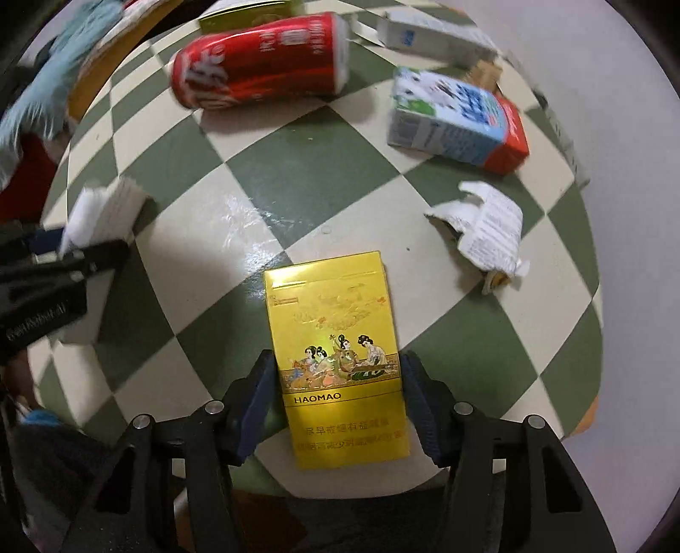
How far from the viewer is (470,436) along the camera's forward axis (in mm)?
57

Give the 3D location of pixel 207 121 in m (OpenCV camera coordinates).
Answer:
(-0.104, -0.132, 0.158)

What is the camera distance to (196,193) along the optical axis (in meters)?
0.148

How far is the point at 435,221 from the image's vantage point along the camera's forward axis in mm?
143

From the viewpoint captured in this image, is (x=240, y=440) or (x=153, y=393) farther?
(x=153, y=393)

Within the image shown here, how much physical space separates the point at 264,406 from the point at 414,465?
9.7cm

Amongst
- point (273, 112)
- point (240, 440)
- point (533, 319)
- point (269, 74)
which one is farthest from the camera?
point (273, 112)

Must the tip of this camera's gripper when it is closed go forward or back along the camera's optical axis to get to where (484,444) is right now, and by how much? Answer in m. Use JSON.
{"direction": "back", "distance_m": 0.077}

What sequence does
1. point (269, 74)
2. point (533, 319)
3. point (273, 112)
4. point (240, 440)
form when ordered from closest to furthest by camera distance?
point (240, 440) → point (269, 74) → point (533, 319) → point (273, 112)

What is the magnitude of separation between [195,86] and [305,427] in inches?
8.04

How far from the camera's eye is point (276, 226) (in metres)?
0.143

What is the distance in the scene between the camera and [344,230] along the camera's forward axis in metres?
0.142

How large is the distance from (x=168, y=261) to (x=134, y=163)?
0.115 m

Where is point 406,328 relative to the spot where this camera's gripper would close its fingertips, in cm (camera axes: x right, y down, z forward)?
(3.4, -1.6, 0.5)

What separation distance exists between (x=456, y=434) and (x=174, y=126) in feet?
0.882

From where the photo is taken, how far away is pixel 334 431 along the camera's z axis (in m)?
0.112

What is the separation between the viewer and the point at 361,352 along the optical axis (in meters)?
0.115

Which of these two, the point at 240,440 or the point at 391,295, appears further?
the point at 391,295

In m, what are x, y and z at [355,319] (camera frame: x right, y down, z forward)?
(0.008, 0.014, 0.117)

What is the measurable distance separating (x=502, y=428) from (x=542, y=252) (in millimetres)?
138

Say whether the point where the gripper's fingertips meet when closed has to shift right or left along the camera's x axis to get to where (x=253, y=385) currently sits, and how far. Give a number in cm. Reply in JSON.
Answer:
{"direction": "left", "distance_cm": 3.2}

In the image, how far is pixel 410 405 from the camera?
3.75 inches

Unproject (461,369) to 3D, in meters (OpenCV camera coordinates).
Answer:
(0.069, 0.045, 0.130)

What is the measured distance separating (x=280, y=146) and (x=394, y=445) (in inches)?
7.32

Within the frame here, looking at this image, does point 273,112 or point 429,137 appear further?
point 273,112

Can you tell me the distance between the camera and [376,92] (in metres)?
0.158

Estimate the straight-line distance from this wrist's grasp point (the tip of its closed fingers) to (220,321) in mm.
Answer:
69
